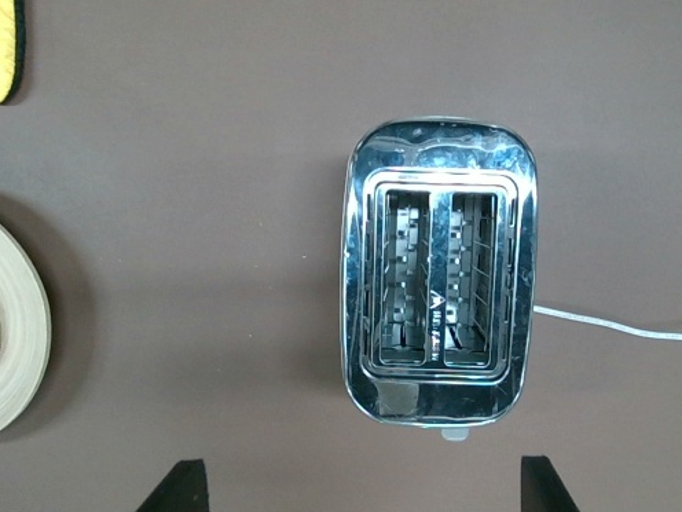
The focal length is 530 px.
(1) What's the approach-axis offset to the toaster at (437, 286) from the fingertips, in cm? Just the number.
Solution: 25.9
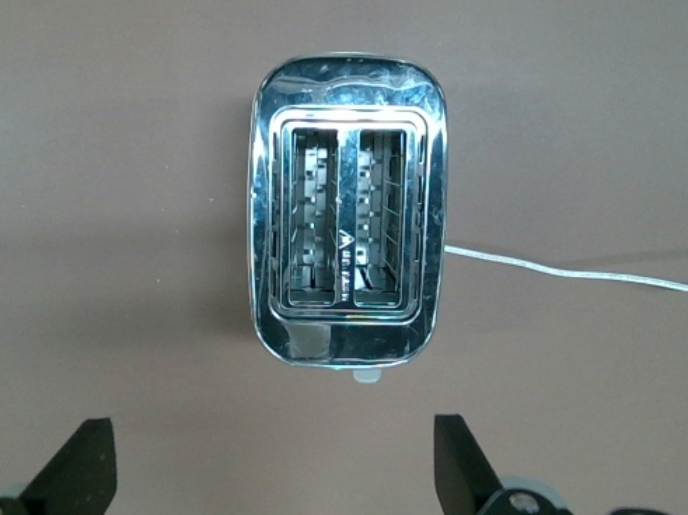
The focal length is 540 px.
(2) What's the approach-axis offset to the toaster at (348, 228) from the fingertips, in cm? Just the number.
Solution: 26.2
